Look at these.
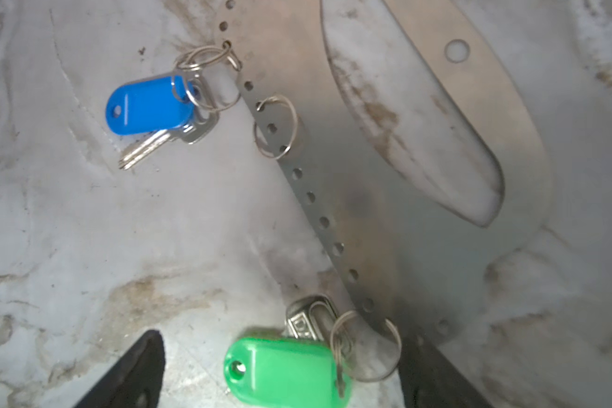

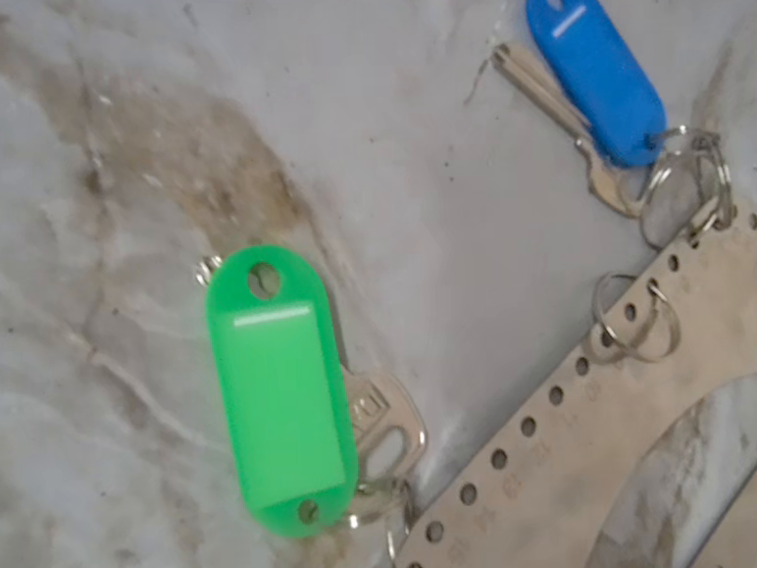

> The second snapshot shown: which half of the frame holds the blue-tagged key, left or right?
right
